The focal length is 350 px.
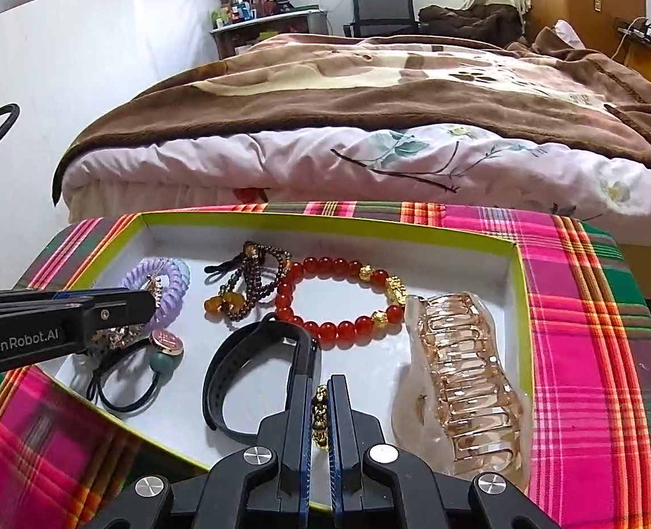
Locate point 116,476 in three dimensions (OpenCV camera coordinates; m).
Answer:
(-0.109, 0.107, 0.131)

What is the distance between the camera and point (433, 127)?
0.514m

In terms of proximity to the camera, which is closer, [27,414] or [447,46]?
[27,414]

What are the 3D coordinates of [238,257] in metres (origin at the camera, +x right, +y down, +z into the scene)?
(-0.060, -0.005, 0.234)

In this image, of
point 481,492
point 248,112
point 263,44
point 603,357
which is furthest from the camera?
point 263,44

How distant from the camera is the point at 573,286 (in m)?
0.188

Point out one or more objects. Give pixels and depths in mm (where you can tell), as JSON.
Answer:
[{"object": "gold bead chain", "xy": [319, 423]}, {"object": "teal bead", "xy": [159, 361], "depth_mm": 169}, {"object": "red bead bracelet", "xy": [341, 299]}, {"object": "black band", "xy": [256, 372]}]

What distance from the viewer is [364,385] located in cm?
15.9

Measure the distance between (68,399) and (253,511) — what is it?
0.620 ft

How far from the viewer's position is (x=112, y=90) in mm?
1337

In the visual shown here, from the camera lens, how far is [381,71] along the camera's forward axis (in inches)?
33.16

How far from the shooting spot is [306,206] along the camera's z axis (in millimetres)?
283

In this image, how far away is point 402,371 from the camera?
16.1 centimetres

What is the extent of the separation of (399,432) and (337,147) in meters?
0.449

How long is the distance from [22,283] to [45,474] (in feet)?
0.807

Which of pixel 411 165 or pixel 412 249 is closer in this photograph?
pixel 412 249

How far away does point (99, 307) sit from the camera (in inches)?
5.37

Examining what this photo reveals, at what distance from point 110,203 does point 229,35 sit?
214.4cm
